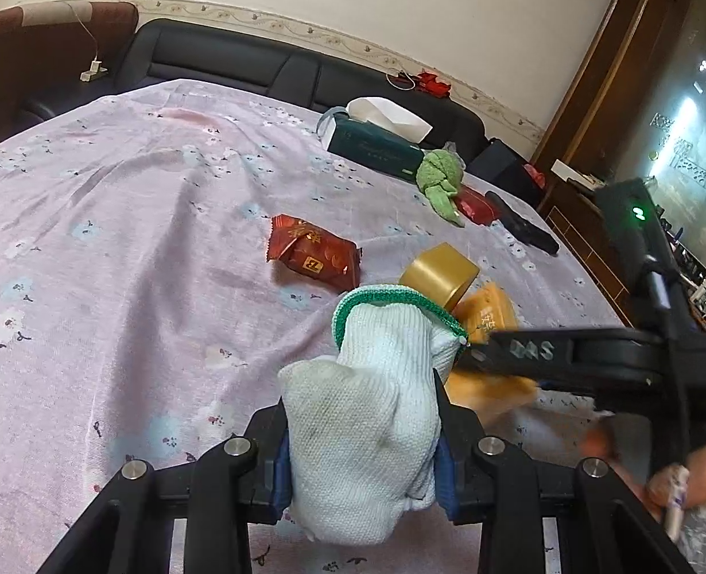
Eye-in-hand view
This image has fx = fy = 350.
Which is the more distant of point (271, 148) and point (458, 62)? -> Point (458, 62).
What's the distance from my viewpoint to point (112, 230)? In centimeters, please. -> 20.7cm.
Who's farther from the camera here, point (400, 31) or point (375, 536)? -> Point (400, 31).
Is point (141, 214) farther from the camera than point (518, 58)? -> No.
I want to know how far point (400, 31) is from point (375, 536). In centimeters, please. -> 186.9cm.
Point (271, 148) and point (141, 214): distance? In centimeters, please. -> 24.4cm.
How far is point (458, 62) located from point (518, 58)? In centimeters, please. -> 33.9cm.
